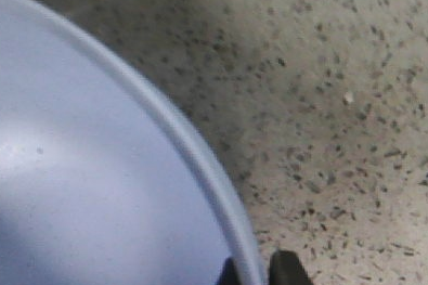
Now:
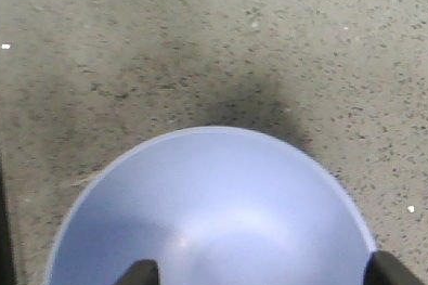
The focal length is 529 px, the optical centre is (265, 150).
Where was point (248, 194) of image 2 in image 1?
[42, 99]
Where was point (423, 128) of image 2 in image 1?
out of view
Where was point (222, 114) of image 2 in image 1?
out of view
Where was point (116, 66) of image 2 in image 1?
out of view
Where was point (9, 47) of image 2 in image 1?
out of view
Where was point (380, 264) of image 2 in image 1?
on the gripper
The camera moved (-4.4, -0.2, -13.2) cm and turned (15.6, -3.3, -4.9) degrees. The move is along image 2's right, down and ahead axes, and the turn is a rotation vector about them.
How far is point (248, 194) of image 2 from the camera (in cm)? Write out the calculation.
Same point in image 1: (42, 99)
Lens distortion: small
Corrected for the turn = (42, 99) rotated by (-15.6, 3.3, 4.9) degrees = (75, 226)
Shift in x = 75 - 248 = -173 px
Pixels from centre = 75 - 265 = -190 px
Depth = (focal length × move right - pixels from centre × move ahead) / shift = (529 × (-4.4) - (-190) × (-13.2)) / (-173) = (-2327.6 - 2508) / (-173) = -4835.6 / (-173) = 28.0 cm
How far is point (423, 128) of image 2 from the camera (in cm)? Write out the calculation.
Same point in image 1: out of view, so can't triangulate
Depth ≈ 29.2 cm
